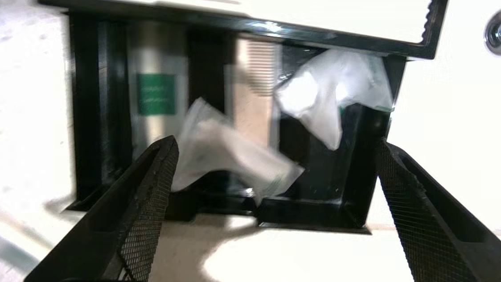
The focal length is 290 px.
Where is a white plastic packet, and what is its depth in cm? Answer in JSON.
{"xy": [340, 79], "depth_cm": 19.3}
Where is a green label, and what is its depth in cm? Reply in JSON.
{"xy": [156, 85], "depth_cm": 19.6}
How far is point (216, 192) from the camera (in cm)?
22.2
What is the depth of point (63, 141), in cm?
22.5
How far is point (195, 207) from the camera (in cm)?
20.8
